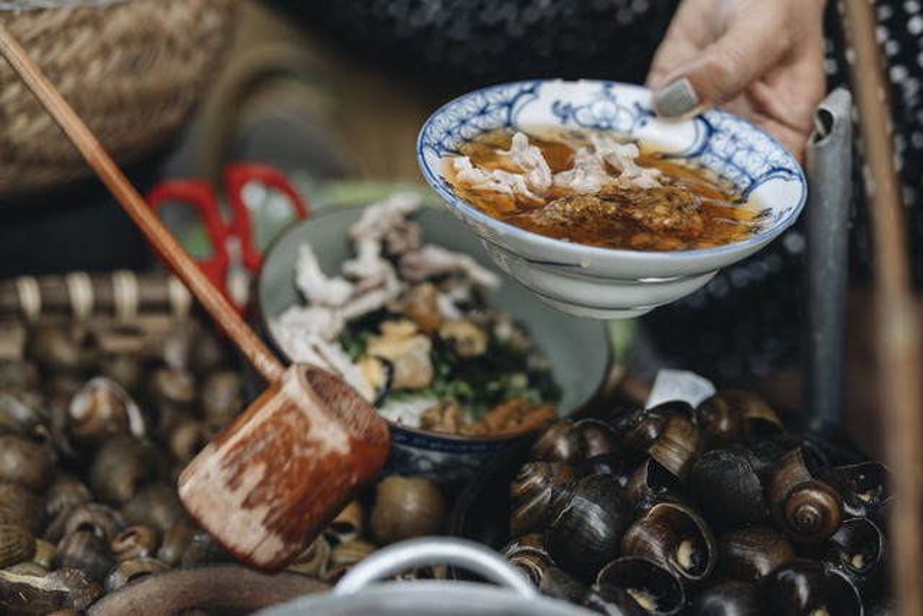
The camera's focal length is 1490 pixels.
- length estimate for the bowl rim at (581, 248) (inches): 5.5
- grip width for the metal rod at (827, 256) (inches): 0.7
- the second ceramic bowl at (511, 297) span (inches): 7.3
